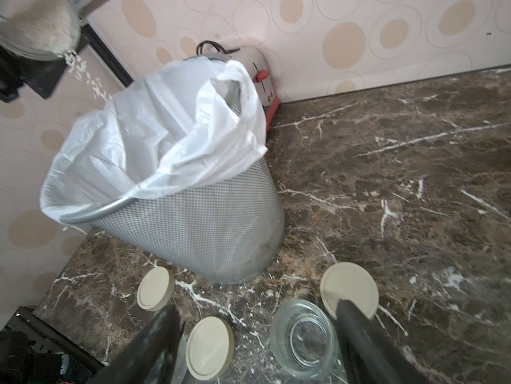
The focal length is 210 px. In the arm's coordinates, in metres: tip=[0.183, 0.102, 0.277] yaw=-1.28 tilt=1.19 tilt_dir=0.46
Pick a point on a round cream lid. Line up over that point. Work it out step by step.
Round cream lid: pixel (347, 283)
Spot straight below the gripper: (329, 355)
Error right in the image ~ 0.039 m
Error up in the image ~ 0.084 m
Image right, in the arm's axes = (cos(yaw), sin(yaw)) = (cos(-1.28), sin(-1.28)) = (0.287, -0.958)
Image up, in the arm's axes = (-sin(yaw), cos(yaw)) = (0.958, 0.287)
Move = error right * image right + error up * image up = 0.039 * (0.287, -0.958) + 0.084 * (0.958, 0.287) = (0.092, -0.013) m
Goal = tip + move = (0.183, 0.102) + (0.092, -0.013) = (0.275, 0.089) m
Distance to move = sqrt(0.092**2 + (-0.013)**2) = 0.093 m
Lined up to begin with (within 0.02 m)? 0.093 >= 0.02, so no
